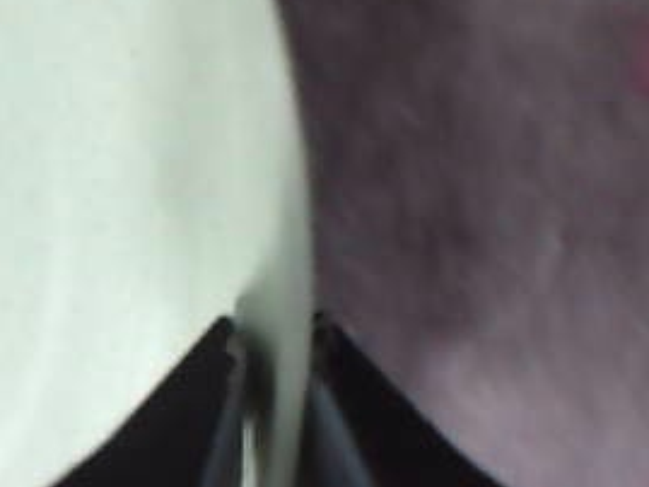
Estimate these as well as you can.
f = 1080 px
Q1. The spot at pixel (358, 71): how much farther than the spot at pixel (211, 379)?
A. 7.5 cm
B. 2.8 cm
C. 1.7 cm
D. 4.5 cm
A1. B

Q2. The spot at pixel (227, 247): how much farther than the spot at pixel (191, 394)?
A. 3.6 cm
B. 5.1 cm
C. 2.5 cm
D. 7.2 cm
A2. A

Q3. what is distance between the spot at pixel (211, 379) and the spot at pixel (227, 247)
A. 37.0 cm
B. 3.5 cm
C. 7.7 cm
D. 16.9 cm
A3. B

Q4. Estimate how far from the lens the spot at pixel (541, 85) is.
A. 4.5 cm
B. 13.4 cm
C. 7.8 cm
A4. B

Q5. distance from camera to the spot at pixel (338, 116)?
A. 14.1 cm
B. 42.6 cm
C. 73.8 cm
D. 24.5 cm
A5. A

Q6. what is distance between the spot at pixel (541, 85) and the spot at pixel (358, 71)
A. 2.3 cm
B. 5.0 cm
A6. A

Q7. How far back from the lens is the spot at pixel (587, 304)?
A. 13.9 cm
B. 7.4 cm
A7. A

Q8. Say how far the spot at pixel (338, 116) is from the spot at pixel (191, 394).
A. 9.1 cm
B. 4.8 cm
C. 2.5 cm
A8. B

